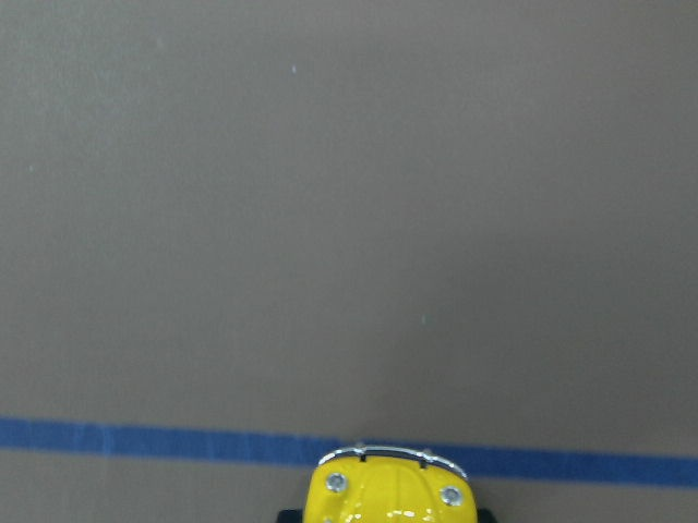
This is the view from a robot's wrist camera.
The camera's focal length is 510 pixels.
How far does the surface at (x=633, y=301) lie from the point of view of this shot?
176 mm.
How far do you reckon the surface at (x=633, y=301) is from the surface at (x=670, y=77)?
87 mm.
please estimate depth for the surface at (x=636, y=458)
168 mm.
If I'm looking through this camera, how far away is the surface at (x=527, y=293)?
176 mm.
